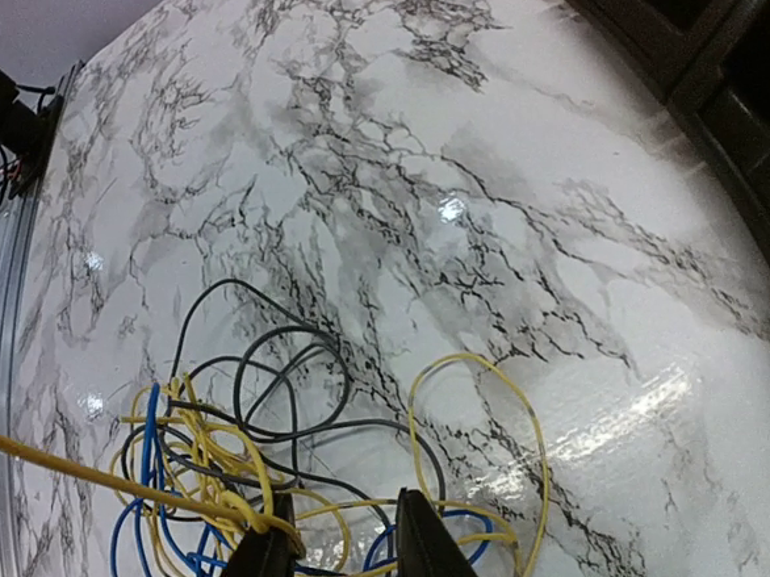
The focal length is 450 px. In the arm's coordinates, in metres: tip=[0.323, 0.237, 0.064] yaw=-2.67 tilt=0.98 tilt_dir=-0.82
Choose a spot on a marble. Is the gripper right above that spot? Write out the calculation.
Marble: pixel (422, 155)
Where the gripper would land: (412, 507)
Gap right in the picture ≈ 0.016 m
Gap up in the picture ≈ 0.152 m
Picture right, in the arm's axes = (cos(yaw), sin(yaw)) = (cos(-2.67), sin(-2.67)) = (-0.891, -0.454)
Picture up, in the arm's axes = (-sin(yaw), cos(yaw)) = (0.454, -0.891)
Move = gap right × picture right + gap up × picture up = 0.016 × (-0.891, -0.454) + 0.152 × (0.454, -0.891) = (0.055, -0.143) m
Target = tip + move = (0.323, 0.237) + (0.055, -0.143) = (0.378, 0.094) m
Length of the move = √(0.055² + (-0.143)²) = 0.153 m
Lined up (within 0.02 m)? 0.153 ≥ 0.02, so no
